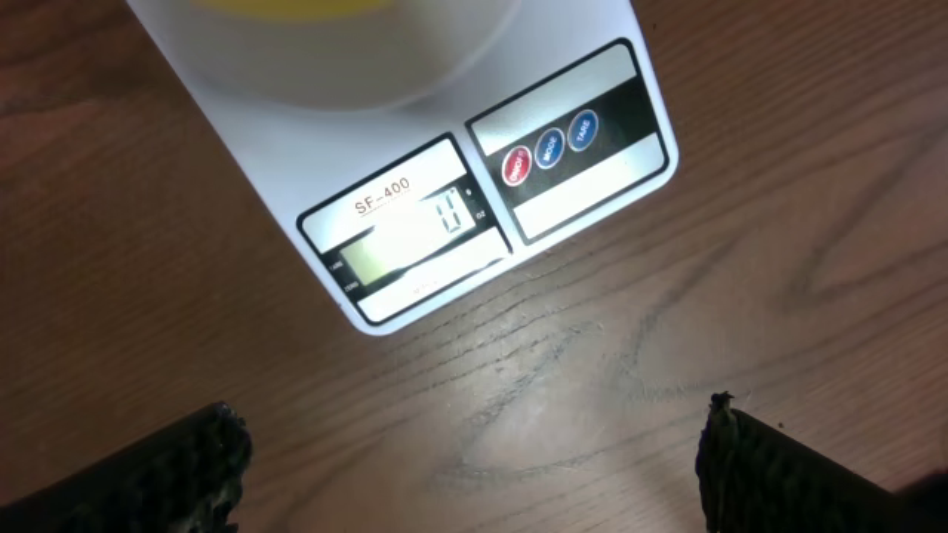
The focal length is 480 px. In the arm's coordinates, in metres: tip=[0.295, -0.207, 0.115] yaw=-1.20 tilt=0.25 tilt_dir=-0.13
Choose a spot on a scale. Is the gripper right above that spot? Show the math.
Scale: pixel (419, 193)
Going straight down, the gripper lands at: (442, 287)
Error right in the image ≈ -0.009 m
Error up in the image ≈ 0.039 m
Image right, in the arm's axes = (cos(yaw), sin(yaw)) = (cos(-1.20), sin(-1.20)) = (0.362, -0.932)
Image up, in the arm's axes = (-sin(yaw), cos(yaw)) = (0.932, 0.362)
Move = error right × image right + error up × image up = -0.009 × (0.362, -0.932) + 0.039 × (0.932, 0.362) = (0.033, 0.023) m
Target = tip + move = (0.295, -0.207) + (0.033, 0.023) = (0.328, -0.184) m
Distance to move = √(0.033² + 0.023²) = 0.040 m
Lined up (within 0.02 m)? 0.040 ≥ 0.02, so no
